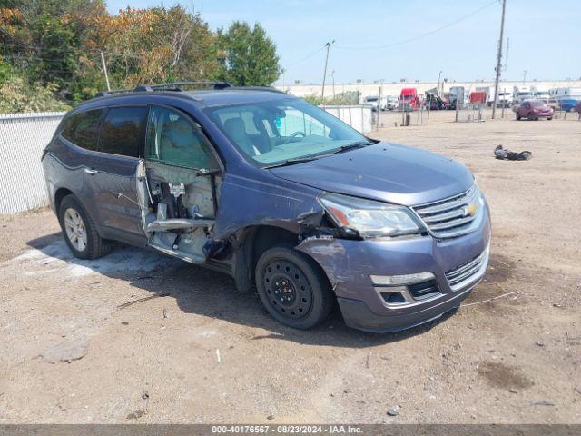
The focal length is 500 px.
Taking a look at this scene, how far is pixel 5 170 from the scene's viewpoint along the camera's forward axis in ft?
28.8

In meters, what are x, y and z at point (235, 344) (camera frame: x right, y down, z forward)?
(-0.43, 1.00, 4.00)

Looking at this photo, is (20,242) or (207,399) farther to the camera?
(20,242)

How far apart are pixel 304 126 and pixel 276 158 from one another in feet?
2.81

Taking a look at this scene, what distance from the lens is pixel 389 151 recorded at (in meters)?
4.66

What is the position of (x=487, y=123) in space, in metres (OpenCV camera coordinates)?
(13.09, -6.23, 33.47)

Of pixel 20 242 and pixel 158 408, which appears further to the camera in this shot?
pixel 20 242

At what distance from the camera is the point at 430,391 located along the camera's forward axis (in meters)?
3.26

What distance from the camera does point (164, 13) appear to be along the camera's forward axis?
2275cm

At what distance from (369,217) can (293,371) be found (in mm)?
1215

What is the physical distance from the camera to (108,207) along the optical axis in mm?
5520

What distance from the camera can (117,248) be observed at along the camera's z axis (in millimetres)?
6617

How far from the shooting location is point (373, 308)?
11.8 ft

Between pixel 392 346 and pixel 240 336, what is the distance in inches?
48.1

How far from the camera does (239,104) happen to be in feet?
15.9

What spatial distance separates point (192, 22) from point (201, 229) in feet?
69.6

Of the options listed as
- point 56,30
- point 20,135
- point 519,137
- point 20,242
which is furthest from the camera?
point 519,137

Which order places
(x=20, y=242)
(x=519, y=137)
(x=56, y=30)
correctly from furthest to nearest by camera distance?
(x=519, y=137), (x=56, y=30), (x=20, y=242)

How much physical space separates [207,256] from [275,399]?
1605 millimetres

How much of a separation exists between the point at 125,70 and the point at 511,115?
37157mm

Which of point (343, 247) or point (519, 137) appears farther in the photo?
point (519, 137)

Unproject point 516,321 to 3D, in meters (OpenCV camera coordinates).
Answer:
(1.84, 0.83, 4.09)

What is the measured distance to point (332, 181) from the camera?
12.4 ft
